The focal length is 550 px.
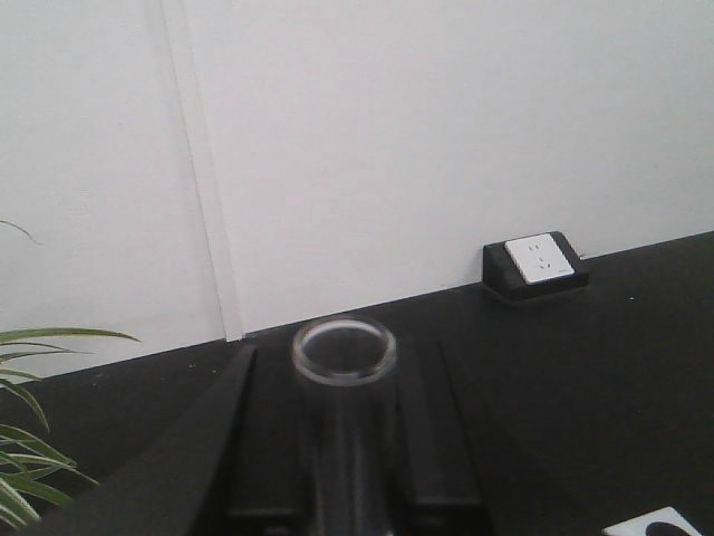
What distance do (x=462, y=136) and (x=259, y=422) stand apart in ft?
2.70

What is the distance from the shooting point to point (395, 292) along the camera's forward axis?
92.4 cm

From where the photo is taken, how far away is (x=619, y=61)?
90.2cm

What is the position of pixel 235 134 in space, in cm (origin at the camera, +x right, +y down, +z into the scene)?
(-15.1, -15.3, 76.2)

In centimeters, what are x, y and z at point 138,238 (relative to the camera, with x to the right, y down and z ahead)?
(-28.7, -0.9, 76.9)

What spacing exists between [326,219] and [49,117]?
390 mm

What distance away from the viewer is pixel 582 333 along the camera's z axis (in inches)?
31.15

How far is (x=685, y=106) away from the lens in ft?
3.18

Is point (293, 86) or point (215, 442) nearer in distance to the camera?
point (215, 442)

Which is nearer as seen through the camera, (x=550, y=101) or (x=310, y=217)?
(x=310, y=217)

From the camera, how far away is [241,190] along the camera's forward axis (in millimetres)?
790

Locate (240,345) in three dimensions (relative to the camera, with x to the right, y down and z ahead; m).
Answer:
(-0.159, 0.153, 0.836)

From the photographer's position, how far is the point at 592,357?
0.73m

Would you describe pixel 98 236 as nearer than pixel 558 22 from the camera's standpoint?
Yes

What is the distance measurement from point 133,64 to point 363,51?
0.31 metres

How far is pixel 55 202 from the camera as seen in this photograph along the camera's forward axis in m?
0.72

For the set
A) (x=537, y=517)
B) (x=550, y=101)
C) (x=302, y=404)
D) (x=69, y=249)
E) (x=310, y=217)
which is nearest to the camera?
(x=537, y=517)

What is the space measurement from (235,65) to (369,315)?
429 millimetres

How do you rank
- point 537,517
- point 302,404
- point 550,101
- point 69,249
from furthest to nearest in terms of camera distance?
point 550,101 → point 69,249 → point 302,404 → point 537,517

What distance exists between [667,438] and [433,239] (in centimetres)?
43.3

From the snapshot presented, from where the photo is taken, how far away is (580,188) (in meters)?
0.96

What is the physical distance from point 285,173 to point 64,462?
0.45 metres

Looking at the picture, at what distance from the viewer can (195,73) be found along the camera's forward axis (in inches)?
28.42
